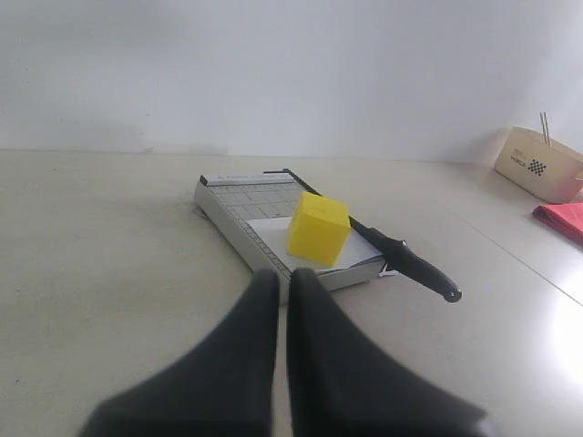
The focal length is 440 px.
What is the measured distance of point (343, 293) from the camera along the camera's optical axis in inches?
22.12

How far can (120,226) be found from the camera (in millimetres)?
535

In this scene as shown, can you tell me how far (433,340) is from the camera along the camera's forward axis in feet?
1.78

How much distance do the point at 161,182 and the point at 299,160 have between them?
1.095ft

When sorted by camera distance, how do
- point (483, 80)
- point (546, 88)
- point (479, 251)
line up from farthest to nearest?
point (546, 88), point (483, 80), point (479, 251)

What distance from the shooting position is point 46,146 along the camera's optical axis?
0.62 metres

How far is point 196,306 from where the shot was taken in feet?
1.51

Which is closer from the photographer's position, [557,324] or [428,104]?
[557,324]

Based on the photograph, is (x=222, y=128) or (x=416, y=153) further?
(x=416, y=153)

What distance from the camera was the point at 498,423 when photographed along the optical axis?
0.46 metres

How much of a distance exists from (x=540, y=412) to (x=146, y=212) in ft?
1.72

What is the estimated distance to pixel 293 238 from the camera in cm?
52.3

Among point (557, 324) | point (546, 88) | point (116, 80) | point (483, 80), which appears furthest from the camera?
point (546, 88)

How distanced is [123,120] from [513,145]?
46.45 inches

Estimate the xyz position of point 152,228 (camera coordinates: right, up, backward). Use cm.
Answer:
(-16.6, -3.7, -55.2)

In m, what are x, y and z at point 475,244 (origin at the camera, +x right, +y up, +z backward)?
(0.356, -0.086, -0.828)

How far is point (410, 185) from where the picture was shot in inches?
38.97

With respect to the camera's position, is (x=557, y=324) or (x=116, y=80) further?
(x=557, y=324)

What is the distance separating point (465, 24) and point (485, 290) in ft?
1.96

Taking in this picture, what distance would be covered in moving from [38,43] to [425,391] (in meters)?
0.61

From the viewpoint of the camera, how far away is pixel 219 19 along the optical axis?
647mm

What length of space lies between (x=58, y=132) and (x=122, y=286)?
11.21 inches

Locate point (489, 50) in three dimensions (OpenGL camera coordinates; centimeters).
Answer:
(49.7, 36.0, -107.6)
